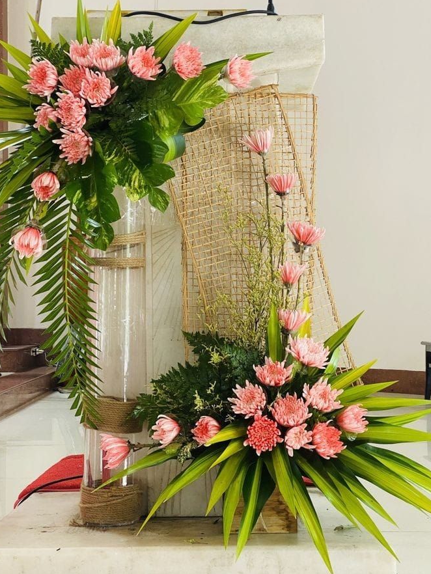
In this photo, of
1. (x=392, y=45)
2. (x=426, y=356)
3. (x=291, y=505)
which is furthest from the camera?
(x=392, y=45)

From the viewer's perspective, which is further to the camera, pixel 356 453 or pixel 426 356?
pixel 426 356

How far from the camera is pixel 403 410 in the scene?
4.79 m

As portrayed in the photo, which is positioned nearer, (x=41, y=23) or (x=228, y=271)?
(x=228, y=271)

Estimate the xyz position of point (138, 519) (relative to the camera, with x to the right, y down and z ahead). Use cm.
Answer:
(-15, 45, 130)

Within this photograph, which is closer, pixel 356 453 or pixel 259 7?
pixel 356 453

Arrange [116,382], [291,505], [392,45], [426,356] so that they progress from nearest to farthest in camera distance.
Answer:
1. [291,505]
2. [116,382]
3. [426,356]
4. [392,45]

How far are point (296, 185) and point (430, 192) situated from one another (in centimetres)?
512

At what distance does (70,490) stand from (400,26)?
5827 millimetres

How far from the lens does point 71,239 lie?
1.14 m

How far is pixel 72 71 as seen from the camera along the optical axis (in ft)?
3.54

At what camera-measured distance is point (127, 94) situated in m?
1.12

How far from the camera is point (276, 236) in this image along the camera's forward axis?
48.5 inches

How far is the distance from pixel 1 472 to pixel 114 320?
1844 millimetres

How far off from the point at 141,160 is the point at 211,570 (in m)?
0.69

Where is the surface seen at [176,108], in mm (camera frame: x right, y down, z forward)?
(-64, -295, 1126)

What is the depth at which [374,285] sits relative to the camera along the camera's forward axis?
20.4ft

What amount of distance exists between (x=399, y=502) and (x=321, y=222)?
4.16m

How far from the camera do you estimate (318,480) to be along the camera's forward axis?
3.62ft

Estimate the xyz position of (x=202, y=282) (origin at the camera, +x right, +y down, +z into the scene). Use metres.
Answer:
(-0.02, -0.01, 1.32)

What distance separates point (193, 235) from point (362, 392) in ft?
1.45

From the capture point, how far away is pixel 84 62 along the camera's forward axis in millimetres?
1078

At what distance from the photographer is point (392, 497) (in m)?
2.46
